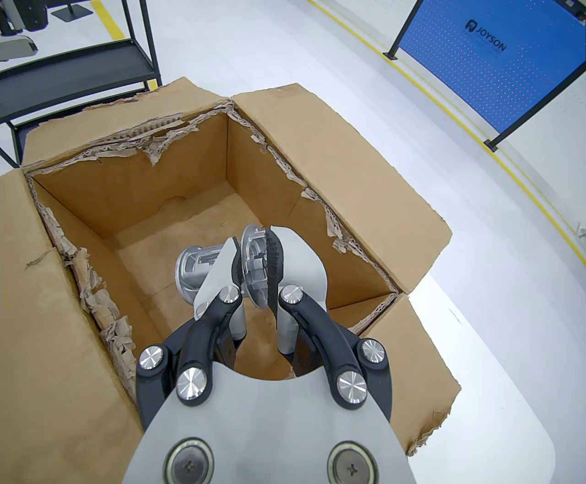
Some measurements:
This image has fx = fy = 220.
Q: Can you measure the point at 402,411 to the open box seen at 138,197 (cm)? Number only.
A: 38.4
Q: The open box seen at 138,197: less than 20cm from camera?
A: nope
Q: Does the point at 361,163 lie farther from the camera than the point at 78,277?
A: yep
Q: Of the point at 122,139 and the point at 105,97, which has the smaller depth?
A: point at 122,139
Q: How far apart, point to point, are the point at 122,139 and the point at 107,410 (cm)? Number only.
A: 24.0
Q: Could you figure out which of the point at 402,411 and the point at 107,410 is farther away?
A: point at 402,411
Q: What is the Euclidean distance between the point at 361,163 and the point at 491,210 (cm)? Number only.
A: 204.3
Q: Depth reading at the point at 491,210 (cm)? Number only.
A: 161.0
